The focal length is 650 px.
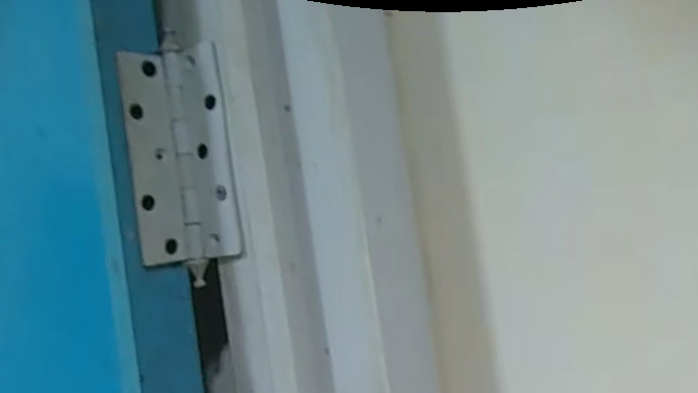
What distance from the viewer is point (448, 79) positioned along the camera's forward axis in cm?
29.7

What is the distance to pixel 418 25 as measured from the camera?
303 mm

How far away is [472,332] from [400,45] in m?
0.138

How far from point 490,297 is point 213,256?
0.142m

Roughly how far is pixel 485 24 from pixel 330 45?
6.9 cm

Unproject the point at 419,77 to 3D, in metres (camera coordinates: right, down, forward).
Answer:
(0.033, -0.055, 0.302)

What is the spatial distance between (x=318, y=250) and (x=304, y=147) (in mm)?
48

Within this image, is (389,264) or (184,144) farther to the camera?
(184,144)

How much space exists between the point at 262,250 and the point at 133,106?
0.103 metres

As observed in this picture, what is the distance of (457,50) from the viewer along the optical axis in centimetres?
29.2

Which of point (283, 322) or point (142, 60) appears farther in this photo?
point (142, 60)

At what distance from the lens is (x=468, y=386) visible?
30.1cm

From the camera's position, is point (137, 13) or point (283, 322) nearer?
point (283, 322)

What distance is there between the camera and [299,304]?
29.7 centimetres

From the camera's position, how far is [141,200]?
0.324 metres

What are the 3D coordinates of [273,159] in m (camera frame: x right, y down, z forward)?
(-0.035, -0.017, 0.296)

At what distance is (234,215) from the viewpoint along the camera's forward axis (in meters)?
0.325

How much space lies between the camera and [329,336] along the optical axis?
0.294 metres

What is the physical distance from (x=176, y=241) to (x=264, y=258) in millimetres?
65

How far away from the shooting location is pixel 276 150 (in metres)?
0.298

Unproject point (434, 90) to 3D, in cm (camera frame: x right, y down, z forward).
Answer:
(4.0, -4.9, 30.0)
